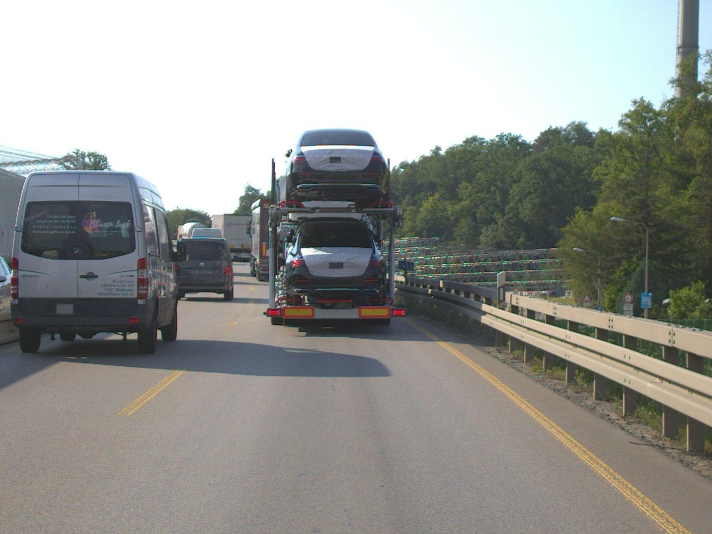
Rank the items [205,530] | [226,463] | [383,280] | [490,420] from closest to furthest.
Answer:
[205,530] → [226,463] → [490,420] → [383,280]

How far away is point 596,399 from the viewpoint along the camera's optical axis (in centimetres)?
1704

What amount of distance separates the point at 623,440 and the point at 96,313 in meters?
11.0

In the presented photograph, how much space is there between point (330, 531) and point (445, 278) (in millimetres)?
32179

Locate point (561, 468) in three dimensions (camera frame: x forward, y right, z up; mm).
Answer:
(11442, 1426, -1392)

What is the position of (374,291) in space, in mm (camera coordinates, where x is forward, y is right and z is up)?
(29442, 331, -427)

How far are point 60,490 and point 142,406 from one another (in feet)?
17.4

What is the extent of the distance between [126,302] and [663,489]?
42.9 feet

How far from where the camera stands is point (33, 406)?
15.7 meters

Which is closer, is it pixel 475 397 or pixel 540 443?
pixel 540 443

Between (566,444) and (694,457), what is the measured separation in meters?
1.13

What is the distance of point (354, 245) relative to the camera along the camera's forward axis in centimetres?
2958

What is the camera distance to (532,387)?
1828 cm

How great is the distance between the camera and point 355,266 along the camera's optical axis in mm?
29272

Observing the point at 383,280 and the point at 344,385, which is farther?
the point at 383,280

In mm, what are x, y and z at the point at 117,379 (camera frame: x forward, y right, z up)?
(18998, -2754, -1284)

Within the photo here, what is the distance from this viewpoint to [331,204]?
36355 mm

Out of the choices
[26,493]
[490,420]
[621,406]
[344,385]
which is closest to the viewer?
[26,493]

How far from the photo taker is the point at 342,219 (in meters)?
32.8

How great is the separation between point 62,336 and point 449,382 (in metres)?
7.20

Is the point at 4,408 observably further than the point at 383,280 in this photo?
No

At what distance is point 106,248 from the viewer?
22.5 m

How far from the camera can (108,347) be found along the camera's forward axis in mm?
25137
